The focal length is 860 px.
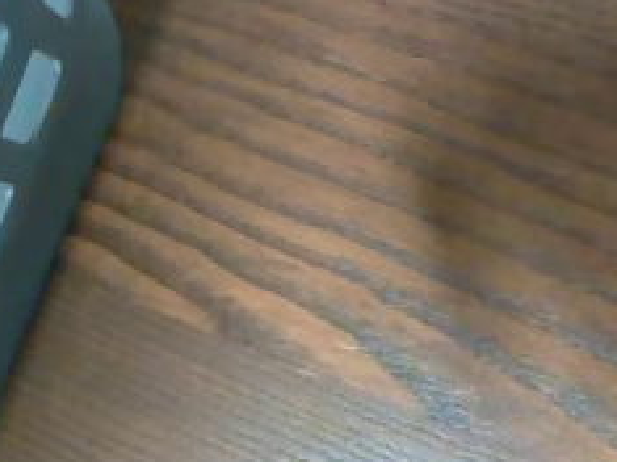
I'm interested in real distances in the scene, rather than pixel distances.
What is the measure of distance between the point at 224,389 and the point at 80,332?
46mm

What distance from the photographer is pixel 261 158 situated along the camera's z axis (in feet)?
0.756

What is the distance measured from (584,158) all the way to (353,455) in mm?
94

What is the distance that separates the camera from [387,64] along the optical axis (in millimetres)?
224

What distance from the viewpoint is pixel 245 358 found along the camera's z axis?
0.738ft

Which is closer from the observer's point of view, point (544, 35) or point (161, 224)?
point (544, 35)

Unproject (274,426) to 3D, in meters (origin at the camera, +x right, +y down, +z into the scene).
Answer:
(-0.009, 0.051, 0.221)

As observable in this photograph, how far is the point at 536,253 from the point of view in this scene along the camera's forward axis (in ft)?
0.681

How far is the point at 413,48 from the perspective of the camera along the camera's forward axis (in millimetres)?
222

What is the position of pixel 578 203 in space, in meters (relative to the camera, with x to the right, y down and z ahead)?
(0.066, -0.007, 0.206)

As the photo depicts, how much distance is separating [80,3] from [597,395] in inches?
6.03

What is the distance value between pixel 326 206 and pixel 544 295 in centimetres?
6.0

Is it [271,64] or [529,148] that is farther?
[271,64]

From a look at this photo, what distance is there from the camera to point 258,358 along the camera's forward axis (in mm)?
224

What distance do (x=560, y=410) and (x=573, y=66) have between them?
0.278ft

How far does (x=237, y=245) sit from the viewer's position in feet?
0.753

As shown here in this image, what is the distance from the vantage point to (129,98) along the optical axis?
243mm

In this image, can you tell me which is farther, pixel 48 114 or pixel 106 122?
pixel 106 122

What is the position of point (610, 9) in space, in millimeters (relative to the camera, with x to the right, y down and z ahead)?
(75, -55, 209)

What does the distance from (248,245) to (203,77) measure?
0.049 meters

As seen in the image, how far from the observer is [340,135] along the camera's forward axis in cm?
22.5
